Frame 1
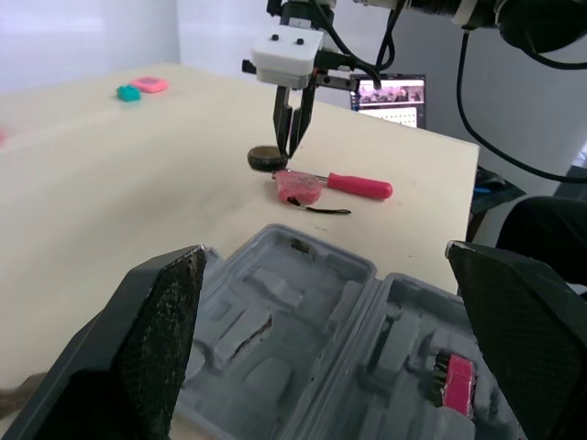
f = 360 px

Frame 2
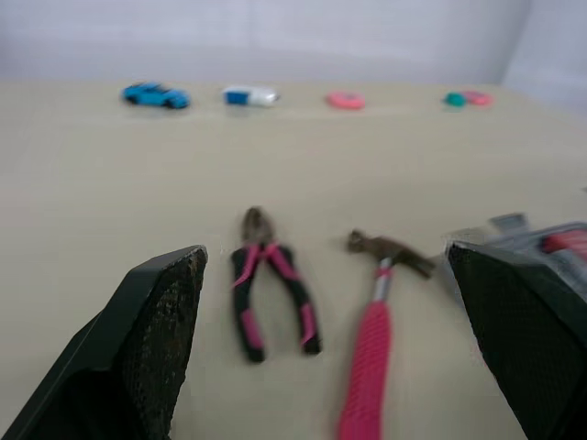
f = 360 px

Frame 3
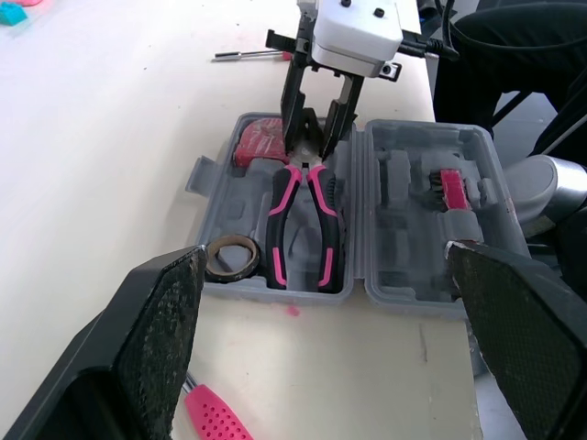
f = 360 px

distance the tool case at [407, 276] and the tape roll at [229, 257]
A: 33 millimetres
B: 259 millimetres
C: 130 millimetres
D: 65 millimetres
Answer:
C
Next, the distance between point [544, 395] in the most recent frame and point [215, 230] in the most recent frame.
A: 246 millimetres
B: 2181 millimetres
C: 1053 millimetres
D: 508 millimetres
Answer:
A
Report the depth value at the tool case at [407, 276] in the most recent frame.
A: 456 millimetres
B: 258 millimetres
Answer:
B
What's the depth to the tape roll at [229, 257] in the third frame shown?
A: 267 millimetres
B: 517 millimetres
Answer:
A
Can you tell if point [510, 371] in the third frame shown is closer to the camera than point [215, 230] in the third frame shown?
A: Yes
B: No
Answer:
A
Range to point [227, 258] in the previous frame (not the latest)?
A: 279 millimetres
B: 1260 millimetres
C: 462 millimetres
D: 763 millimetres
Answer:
A
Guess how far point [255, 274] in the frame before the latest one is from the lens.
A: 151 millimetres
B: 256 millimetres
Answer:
B
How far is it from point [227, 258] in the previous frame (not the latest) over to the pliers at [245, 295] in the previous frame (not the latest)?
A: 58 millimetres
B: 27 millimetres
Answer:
A
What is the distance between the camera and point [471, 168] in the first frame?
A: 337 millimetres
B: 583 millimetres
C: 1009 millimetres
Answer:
B
